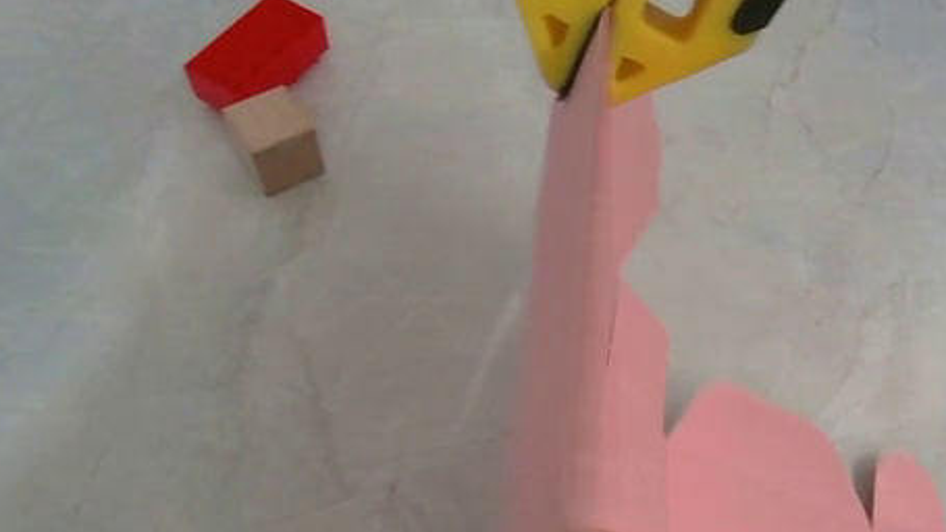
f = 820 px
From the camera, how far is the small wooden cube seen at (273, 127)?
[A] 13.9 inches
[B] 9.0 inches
A
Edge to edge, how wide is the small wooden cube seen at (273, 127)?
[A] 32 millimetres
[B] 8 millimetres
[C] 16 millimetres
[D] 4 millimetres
A
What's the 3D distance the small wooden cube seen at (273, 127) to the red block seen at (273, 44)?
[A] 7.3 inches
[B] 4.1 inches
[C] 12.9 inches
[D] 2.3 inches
D
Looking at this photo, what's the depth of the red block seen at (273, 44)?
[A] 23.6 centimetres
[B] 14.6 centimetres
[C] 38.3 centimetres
C
